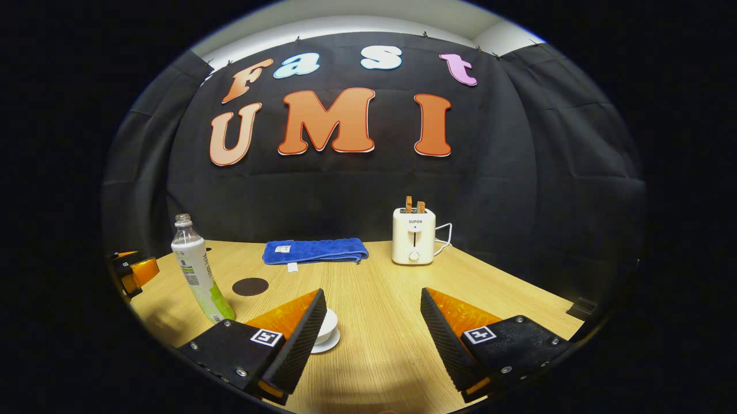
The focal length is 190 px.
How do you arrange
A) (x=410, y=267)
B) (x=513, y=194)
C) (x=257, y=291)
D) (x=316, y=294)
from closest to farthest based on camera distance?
(x=316, y=294), (x=257, y=291), (x=410, y=267), (x=513, y=194)

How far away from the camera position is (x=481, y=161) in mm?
720

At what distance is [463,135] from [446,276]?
0.685 metres

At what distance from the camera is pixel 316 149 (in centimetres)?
66.6

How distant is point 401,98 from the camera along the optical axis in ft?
2.093

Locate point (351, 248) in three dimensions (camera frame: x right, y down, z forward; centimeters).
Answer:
(-6.1, 14.4, 62.2)

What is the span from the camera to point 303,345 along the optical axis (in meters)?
0.073

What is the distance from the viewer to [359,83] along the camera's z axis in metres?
0.607

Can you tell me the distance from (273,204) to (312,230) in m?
0.203

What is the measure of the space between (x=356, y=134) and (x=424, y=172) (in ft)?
1.081

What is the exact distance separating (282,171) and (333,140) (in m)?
0.248

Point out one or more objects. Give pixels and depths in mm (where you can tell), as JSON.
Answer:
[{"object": "white toaster", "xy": [413, 242], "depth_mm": 523}, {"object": "folded blue cloth", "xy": [314, 251], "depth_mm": 581}, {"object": "bottle", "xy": [196, 270]}, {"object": "teacup", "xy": [327, 329], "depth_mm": 189}, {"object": "coaster", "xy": [250, 286], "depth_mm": 346}]

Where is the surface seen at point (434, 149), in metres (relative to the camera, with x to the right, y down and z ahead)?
(0.274, -0.297, 0.702)

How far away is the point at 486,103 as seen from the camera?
0.657 m

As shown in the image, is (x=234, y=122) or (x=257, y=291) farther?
(x=234, y=122)

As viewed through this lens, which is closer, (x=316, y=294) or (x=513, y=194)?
(x=316, y=294)

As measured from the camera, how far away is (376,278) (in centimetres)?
46.2

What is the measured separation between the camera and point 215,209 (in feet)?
2.043
